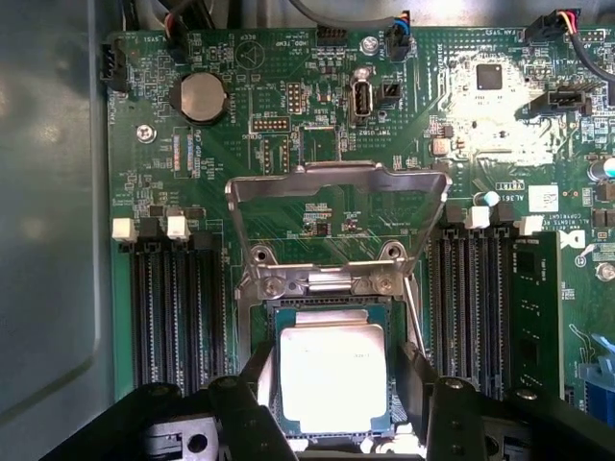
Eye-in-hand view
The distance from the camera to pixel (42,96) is 0.122 m.
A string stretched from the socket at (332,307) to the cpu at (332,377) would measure 0.028 m.
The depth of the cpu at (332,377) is 0.151 m.
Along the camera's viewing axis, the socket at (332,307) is 0.154 m out.
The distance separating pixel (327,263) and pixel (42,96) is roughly 0.117 m.
